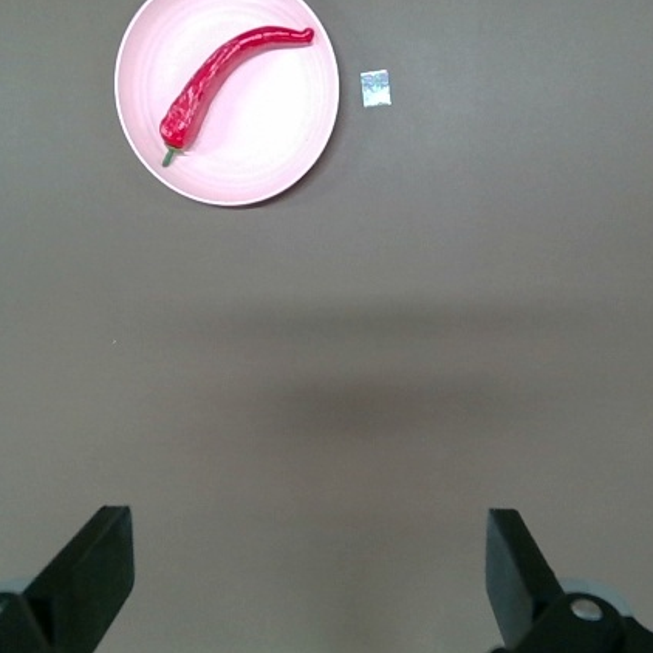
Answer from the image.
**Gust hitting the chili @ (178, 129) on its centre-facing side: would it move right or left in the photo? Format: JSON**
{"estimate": "left"}

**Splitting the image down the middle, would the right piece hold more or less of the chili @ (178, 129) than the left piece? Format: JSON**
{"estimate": "less"}

